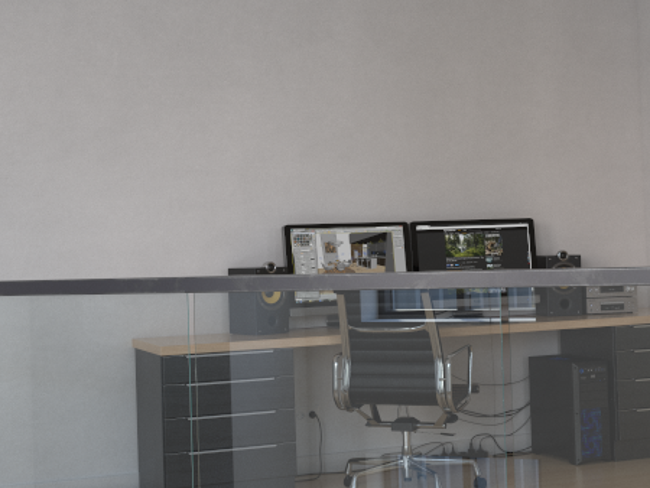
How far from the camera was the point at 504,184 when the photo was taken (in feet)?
23.2

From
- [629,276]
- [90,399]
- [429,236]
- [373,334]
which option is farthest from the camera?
[429,236]

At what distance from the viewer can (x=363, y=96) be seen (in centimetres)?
676

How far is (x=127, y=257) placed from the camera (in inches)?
249

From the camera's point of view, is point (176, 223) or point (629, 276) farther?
point (176, 223)

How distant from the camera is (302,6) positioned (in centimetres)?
665

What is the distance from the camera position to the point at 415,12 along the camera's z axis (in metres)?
6.87

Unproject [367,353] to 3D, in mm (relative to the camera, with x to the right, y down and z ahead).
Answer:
(126, 320, 3771)

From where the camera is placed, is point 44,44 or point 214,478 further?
point 44,44

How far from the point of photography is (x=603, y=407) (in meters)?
3.49

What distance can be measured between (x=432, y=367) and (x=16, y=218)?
305 cm

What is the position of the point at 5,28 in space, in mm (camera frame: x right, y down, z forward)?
(-1521, -1028, 6113)

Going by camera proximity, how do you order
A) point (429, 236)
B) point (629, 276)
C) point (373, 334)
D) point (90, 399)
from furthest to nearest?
point (429, 236)
point (90, 399)
point (373, 334)
point (629, 276)

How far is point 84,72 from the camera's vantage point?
6243 millimetres

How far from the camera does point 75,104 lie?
20.4ft

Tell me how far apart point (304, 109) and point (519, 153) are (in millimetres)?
1286

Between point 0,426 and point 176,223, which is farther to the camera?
point 176,223

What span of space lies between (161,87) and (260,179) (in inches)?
27.1

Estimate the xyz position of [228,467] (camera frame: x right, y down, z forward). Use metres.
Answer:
(-0.29, 0.68, 3.97)

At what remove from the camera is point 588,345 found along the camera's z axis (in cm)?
350

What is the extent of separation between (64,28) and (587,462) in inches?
147

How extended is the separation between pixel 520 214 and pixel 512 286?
358 centimetres

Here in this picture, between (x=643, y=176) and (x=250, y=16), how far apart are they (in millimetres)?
2504
